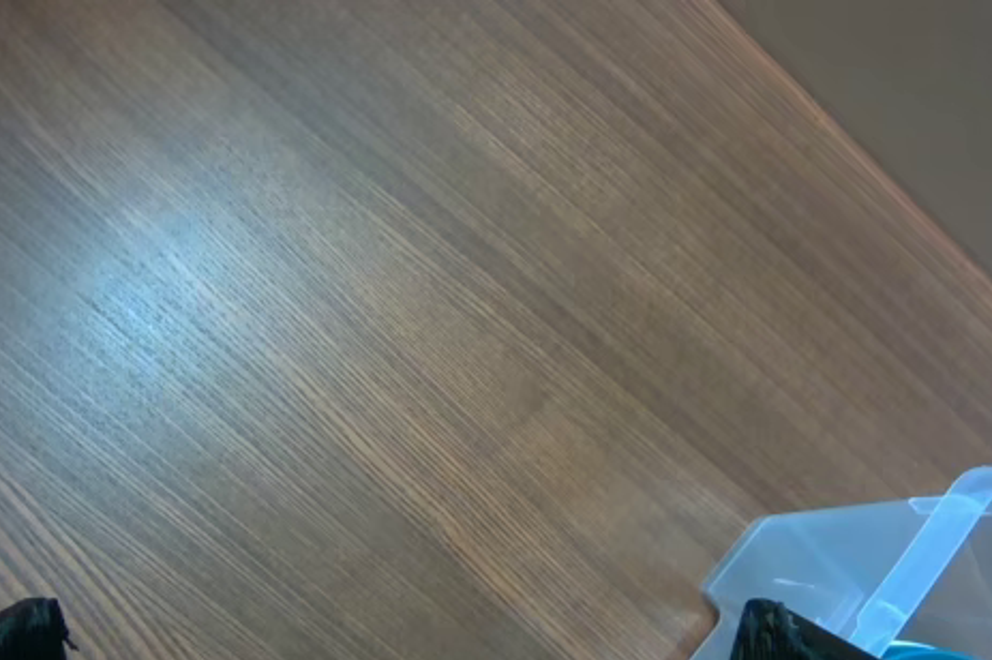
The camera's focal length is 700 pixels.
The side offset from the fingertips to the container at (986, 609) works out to 0.28 m to the right.
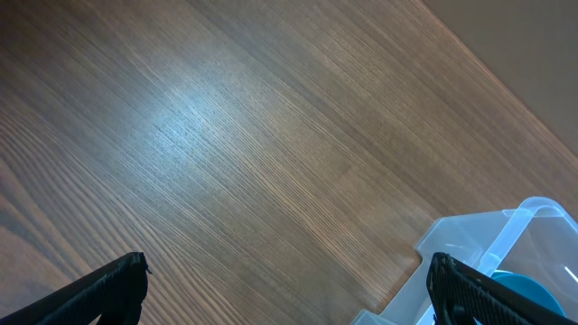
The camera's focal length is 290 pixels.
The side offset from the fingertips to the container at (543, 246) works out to 0.27 m to the right.
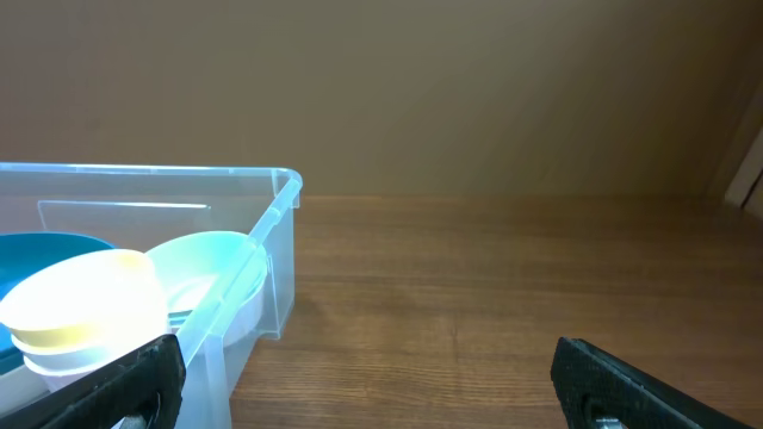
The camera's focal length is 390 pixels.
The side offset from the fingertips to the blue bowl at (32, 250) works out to 0.35 m to the left.
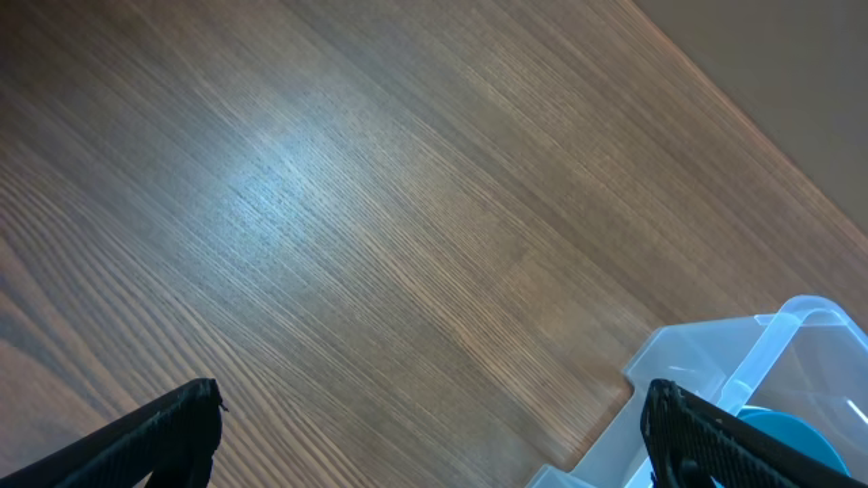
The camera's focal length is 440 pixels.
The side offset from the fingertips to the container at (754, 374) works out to 0.19 m to the right.
